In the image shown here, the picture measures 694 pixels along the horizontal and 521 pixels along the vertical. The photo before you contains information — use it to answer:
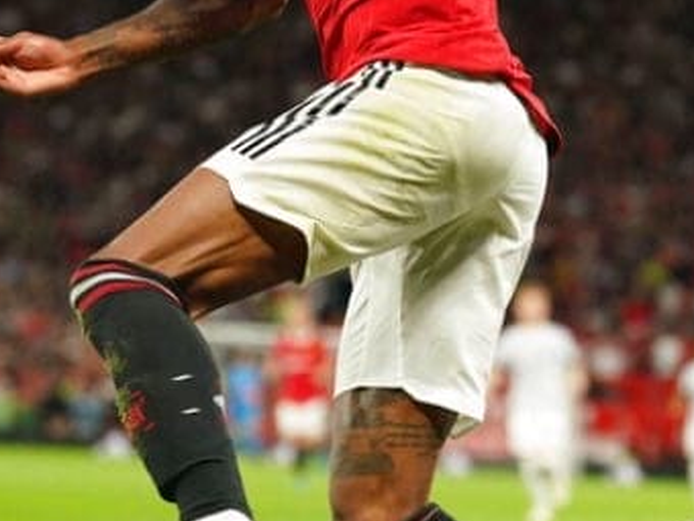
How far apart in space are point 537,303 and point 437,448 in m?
17.5

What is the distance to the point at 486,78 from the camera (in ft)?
16.1

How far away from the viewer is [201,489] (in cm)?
457

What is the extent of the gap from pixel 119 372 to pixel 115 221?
31651mm

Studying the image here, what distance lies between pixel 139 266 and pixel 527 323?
18.1m

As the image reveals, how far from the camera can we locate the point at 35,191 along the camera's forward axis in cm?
3725

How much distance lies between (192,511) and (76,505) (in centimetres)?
1586

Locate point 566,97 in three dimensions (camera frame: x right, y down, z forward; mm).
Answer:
(3462, -2578, 37638)

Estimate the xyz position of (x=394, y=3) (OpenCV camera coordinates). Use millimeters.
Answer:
(98, -526, 4895)

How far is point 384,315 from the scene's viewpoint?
5168mm

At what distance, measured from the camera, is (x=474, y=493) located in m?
25.2

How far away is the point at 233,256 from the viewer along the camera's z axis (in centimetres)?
476

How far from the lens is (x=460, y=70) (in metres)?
4.85

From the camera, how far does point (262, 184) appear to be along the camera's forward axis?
4.70 m

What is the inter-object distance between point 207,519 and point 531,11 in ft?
118

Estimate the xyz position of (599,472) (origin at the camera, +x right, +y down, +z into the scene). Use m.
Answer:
(3.32, 2.80, 31.51)

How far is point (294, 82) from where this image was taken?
3846 centimetres

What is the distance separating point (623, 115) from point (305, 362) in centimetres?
1209
